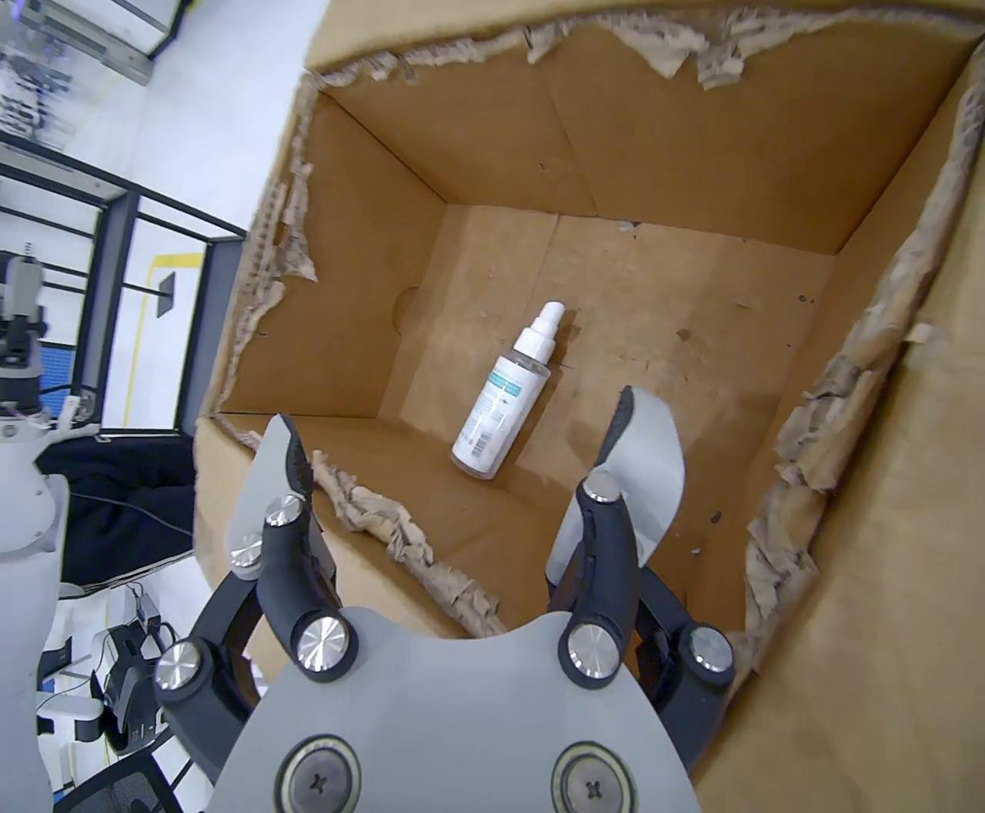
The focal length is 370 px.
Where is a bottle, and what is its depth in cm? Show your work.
Position in the image: (518, 376)
Opposite edges: (466, 472), (559, 302)
Span in pixels = sqrt((559 - 466)^2 + (472 - 302)^2) = 194 px
Actual span ≈ 14.1 cm
Distance from the camera = focal length * actual span / span in pixels = 370 * 14.1 / 194 = 26.9 cm
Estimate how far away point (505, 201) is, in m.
0.293
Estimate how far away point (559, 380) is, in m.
0.276
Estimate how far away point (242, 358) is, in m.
0.244
